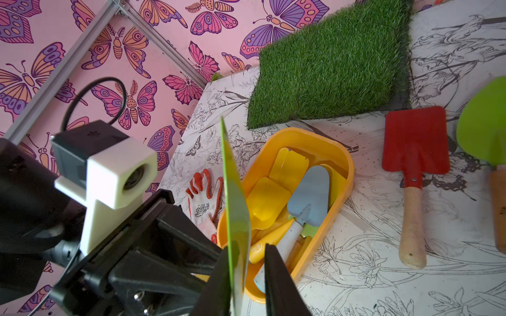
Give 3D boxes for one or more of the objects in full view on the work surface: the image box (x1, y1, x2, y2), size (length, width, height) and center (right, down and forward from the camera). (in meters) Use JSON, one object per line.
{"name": "red shovel", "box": [382, 106, 450, 269], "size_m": [0.197, 0.065, 0.045], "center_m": [0.206, 0.023, 0.231]}

